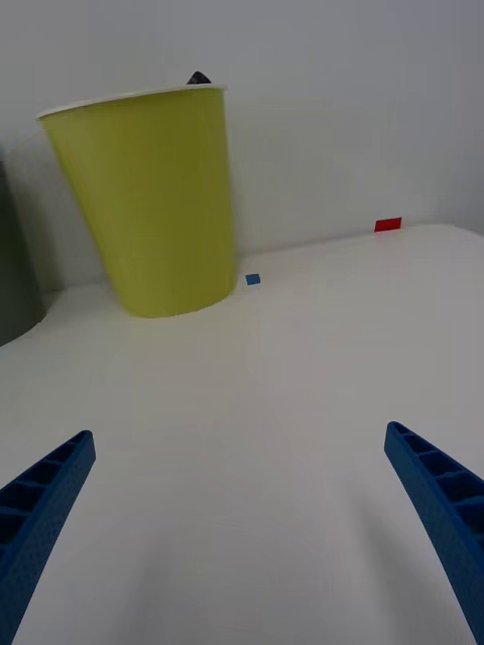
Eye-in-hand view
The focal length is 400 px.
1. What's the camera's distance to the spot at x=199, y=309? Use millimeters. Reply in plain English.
Around 476 millimetres.
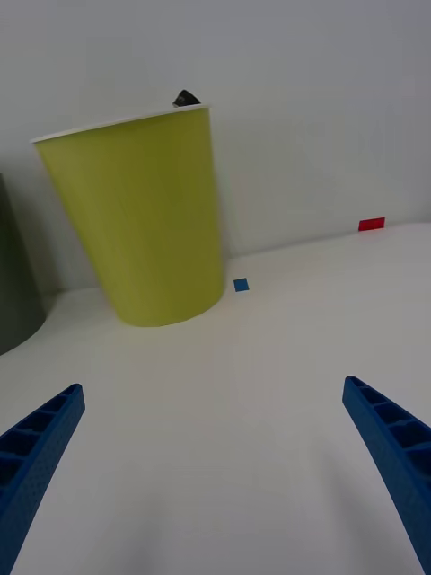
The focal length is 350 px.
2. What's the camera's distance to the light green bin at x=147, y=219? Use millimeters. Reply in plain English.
Around 367 millimetres.
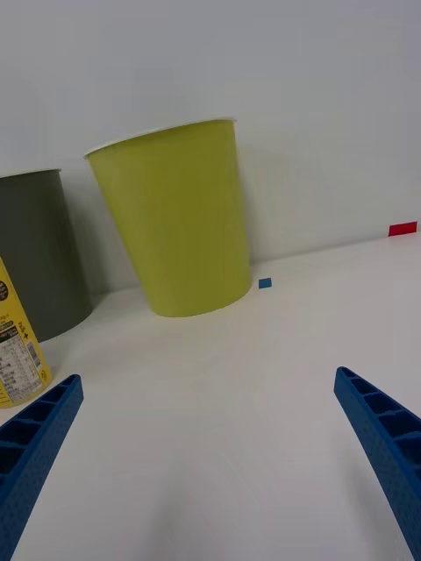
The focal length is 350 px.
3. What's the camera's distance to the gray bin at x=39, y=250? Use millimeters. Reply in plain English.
Around 472 millimetres.
